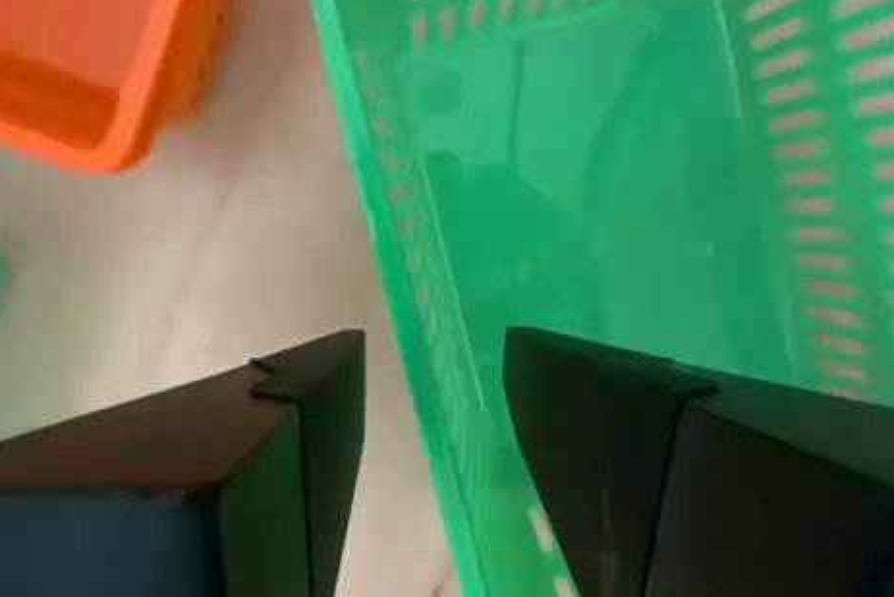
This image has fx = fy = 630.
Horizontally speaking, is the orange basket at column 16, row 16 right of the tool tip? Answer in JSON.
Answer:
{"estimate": false}
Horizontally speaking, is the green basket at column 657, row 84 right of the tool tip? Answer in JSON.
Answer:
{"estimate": true}
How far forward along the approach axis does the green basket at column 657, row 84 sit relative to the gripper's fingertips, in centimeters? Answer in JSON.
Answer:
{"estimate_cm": 8.2}
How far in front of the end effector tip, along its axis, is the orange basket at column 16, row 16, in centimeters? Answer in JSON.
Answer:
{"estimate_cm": 8.6}
